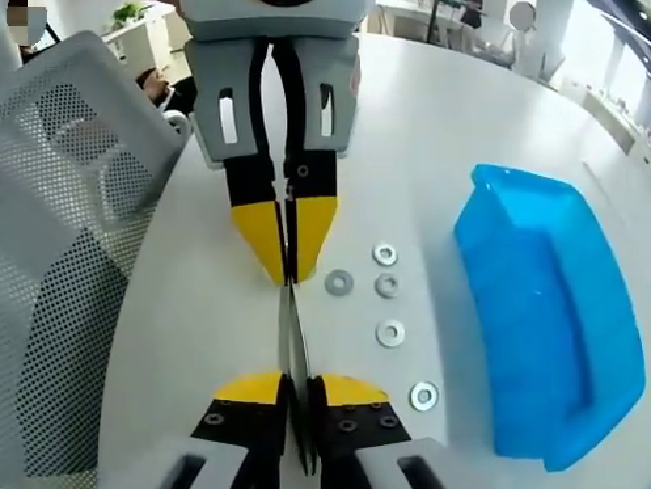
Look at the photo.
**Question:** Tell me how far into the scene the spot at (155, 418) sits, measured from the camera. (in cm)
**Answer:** About 9.9 centimeters.

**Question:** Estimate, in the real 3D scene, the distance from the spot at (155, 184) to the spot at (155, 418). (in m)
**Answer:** I get 0.185 meters.

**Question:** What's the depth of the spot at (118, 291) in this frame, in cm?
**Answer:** Somewhere near 15.1 centimeters.

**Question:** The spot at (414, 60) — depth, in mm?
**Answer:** Maybe 416 millimeters.

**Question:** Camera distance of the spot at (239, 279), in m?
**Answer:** Roughly 0.149 meters from the viewpoint.

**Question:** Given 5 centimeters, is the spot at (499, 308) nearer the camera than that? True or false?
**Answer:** false

